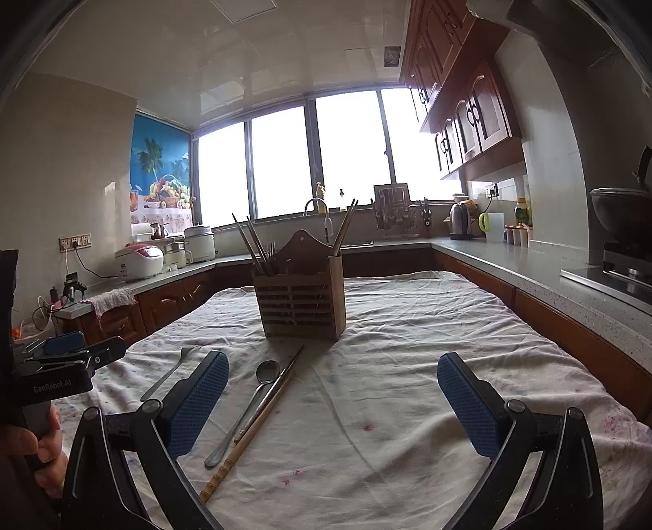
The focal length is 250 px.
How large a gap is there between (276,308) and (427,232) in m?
1.57

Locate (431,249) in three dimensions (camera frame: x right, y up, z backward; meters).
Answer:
(0.578, 0.176, -1.365)

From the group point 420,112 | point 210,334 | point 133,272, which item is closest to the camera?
point 210,334

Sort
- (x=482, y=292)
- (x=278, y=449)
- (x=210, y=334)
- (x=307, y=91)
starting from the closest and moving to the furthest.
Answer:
(x=278, y=449), (x=210, y=334), (x=482, y=292), (x=307, y=91)

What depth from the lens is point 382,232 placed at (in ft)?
6.04

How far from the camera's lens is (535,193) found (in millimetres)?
681

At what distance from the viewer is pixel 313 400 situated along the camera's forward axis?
0.26 meters

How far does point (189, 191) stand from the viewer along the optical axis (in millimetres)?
2235

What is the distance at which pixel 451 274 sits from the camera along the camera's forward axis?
69.2cm

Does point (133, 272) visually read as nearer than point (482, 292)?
No

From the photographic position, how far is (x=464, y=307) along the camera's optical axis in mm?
460

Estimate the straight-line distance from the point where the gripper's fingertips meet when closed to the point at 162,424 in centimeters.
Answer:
9.1

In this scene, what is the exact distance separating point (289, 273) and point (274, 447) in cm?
27.6

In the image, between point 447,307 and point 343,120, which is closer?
point 447,307

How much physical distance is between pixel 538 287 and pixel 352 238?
1.65m

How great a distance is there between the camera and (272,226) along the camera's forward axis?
210.9cm

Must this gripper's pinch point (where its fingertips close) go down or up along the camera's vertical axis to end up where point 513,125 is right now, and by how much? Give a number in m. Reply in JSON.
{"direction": "up", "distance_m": 0.650}

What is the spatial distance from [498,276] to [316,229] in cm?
161.7

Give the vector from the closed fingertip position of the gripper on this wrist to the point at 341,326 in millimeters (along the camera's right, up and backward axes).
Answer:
(17, -45, -303)

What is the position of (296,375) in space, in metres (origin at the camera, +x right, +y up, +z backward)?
(-0.046, -0.127, -0.315)

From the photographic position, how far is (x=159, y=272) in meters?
1.34

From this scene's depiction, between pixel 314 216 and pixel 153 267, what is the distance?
1.28 metres

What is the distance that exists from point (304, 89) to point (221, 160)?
1.12 metres

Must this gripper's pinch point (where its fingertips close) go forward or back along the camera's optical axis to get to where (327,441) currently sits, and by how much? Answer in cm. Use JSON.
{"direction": "forward", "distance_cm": 6.5}

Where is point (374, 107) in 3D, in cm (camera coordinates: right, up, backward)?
(40.4, 160.0, -191.6)

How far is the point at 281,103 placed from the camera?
2.01 m

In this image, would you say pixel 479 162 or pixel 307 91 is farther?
pixel 307 91
